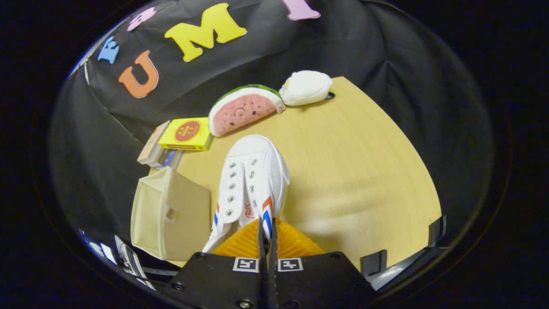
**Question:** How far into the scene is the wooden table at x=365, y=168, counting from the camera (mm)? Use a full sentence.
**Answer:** The z-distance from the camera to the wooden table at x=365, y=168 is 302 millimetres.

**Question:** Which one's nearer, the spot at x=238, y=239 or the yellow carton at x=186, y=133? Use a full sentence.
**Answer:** Looking at the spot at x=238, y=239 and the yellow carton at x=186, y=133, the camera sits closer to the spot at x=238, y=239.

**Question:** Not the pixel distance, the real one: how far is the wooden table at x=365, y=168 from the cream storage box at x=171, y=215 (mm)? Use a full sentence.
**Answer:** The distance separating the wooden table at x=365, y=168 and the cream storage box at x=171, y=215 is roughly 461 millimetres.

